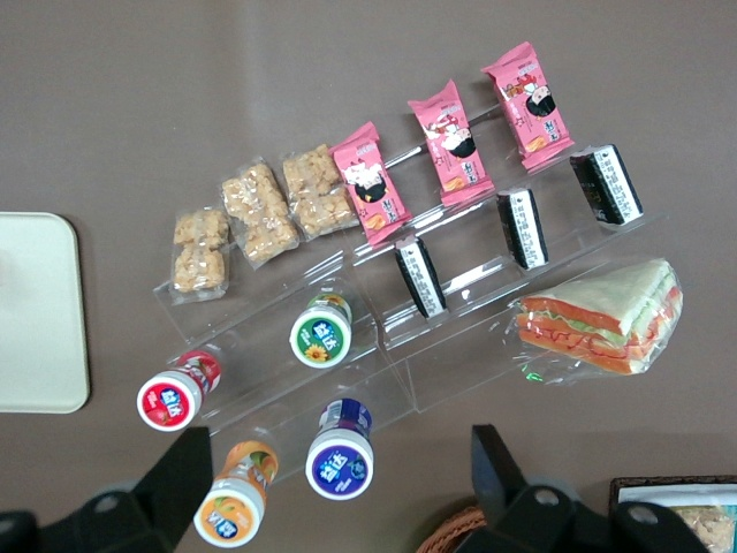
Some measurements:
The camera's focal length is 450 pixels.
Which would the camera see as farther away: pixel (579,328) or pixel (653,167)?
pixel (653,167)

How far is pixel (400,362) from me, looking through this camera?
around 0.581 metres

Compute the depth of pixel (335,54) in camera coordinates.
around 0.525 metres

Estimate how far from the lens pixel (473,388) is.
around 0.587 metres

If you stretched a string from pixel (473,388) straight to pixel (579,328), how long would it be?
around 0.261 metres

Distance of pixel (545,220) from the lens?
around 0.546 metres

